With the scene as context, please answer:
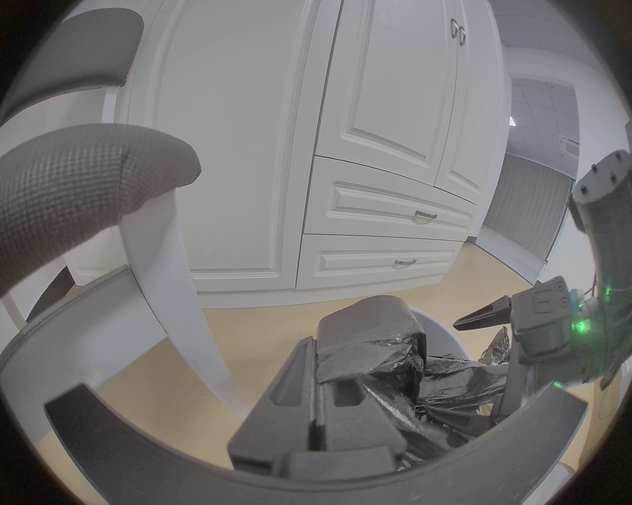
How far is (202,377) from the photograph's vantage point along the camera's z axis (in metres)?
0.098

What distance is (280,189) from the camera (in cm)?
34.5

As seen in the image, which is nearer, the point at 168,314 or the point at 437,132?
the point at 168,314

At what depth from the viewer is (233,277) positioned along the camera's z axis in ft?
1.384

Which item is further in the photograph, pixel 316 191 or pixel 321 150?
pixel 316 191

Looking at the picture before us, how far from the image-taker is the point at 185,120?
0.218 metres

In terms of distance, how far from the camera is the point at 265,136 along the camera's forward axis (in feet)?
0.925

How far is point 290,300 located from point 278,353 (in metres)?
0.173

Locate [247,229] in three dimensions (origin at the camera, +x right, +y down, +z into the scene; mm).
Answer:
(-153, -53, 369)

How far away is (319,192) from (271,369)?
43.0 centimetres

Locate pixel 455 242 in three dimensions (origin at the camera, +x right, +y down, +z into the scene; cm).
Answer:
(63.8, -4.8, 64.0)

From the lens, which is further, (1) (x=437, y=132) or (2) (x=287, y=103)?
(1) (x=437, y=132)

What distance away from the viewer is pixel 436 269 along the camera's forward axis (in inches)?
27.38

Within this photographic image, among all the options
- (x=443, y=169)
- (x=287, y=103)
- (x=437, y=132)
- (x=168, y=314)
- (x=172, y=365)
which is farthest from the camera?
(x=443, y=169)

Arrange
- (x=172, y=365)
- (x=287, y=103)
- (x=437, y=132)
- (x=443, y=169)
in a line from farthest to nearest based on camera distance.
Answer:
1. (x=443, y=169)
2. (x=437, y=132)
3. (x=172, y=365)
4. (x=287, y=103)

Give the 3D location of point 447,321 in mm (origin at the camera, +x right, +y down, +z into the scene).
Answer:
(537, 275, 557)

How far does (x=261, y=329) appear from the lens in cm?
44.4

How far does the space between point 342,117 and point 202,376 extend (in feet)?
1.481

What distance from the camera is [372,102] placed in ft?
0.951

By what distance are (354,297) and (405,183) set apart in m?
0.423

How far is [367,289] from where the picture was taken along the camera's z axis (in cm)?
61.0

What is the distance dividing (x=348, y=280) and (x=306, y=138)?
0.421m

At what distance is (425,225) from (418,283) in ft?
1.047
